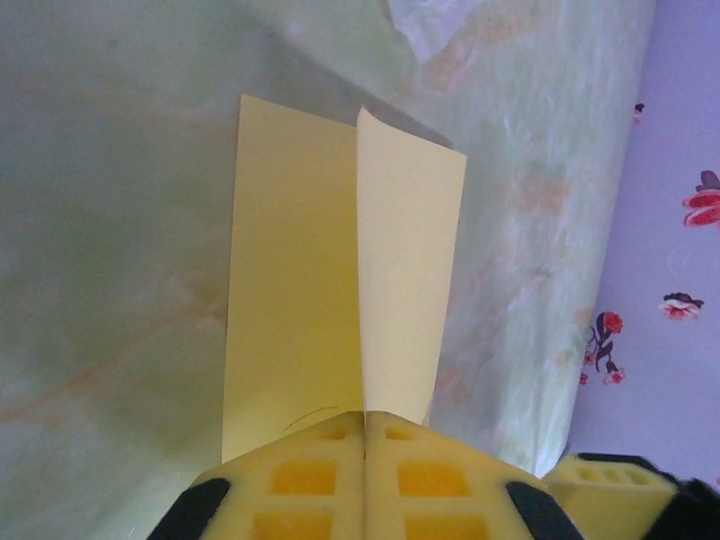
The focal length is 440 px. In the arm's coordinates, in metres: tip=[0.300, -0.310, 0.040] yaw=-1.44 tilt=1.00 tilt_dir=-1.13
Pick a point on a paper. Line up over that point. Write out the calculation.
Paper: pixel (338, 281)
Going straight down, the gripper lands at: (280, 374)
Error right in the picture ≈ 0.023 m
Error up in the picture ≈ 0.019 m
Picture right, in the arm's axes = (cos(yaw), sin(yaw)) = (cos(-1.44), sin(-1.44)) = (0.130, -0.991)
Picture up, in the arm's axes = (-sin(yaw), cos(yaw)) = (0.991, 0.130)
Move = error right × picture right + error up × picture up = 0.023 × (0.130, -0.991) + 0.019 × (0.991, 0.130) = (0.022, -0.020) m
New position = tip + move = (0.300, -0.310) + (0.022, -0.020) = (0.322, -0.330) m
Length of the move = √(0.022² + (-0.020)²) = 0.030 m
Lined up before the move (within 0.02 m)? 0.030 ≥ 0.02, so no
